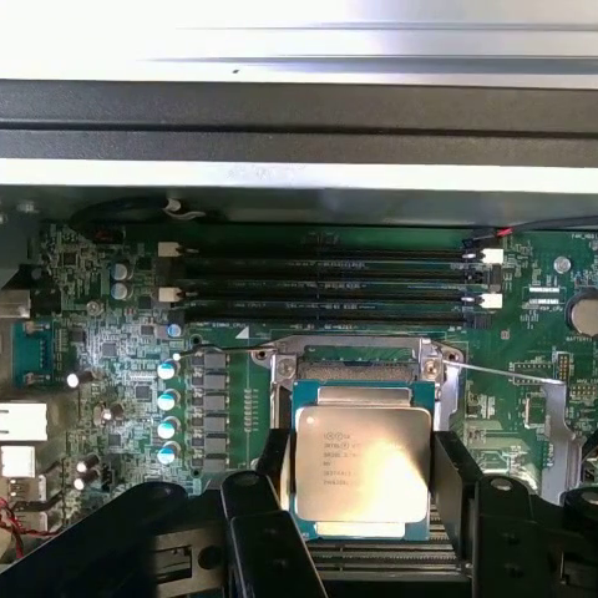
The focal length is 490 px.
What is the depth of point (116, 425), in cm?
24.4
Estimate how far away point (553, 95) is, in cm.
8.5
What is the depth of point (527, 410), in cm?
24.4
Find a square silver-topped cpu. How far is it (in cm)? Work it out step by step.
Position in the image: (363, 457)
Endpoints: (295, 463), (429, 465)
Size in pixels = sqrt((429 - 295)**2 + (465 - 463)**2) = 134 px
Actual size ~ 3.8 cm
Depth = focal length * actual size / size in pixels = 490 * 3.8 / 134 = 13.9 cm
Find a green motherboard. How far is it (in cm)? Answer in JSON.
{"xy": [105, 324], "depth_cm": 24.2}
